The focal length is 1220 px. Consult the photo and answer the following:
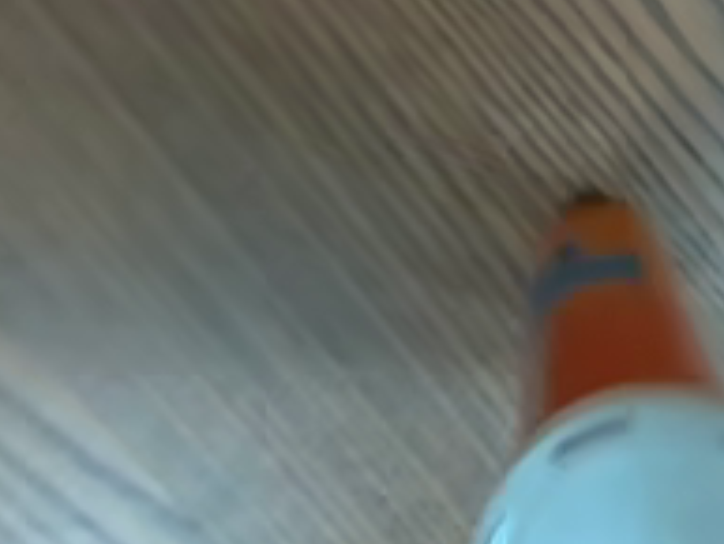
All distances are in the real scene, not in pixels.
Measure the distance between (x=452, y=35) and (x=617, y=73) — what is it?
32mm

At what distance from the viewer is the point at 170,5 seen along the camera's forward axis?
0.240 meters

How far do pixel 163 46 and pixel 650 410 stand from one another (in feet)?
0.521

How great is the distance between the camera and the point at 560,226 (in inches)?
9.11

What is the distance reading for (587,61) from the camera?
22.9 cm

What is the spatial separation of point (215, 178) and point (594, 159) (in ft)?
0.243

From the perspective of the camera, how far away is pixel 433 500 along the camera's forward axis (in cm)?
25.2

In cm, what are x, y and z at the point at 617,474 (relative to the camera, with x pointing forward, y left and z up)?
(10.7, -2.3, -1.8)

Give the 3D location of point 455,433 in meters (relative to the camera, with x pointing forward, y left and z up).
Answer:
(0.248, -0.020, -0.033)

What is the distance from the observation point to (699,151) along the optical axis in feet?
0.752

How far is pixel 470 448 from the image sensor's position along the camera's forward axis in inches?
9.78

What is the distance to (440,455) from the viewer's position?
250 millimetres

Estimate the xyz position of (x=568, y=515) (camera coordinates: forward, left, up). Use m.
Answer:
(0.109, -0.019, -0.022)

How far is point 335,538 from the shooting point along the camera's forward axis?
0.257m

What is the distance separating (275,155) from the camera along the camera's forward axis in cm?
24.3
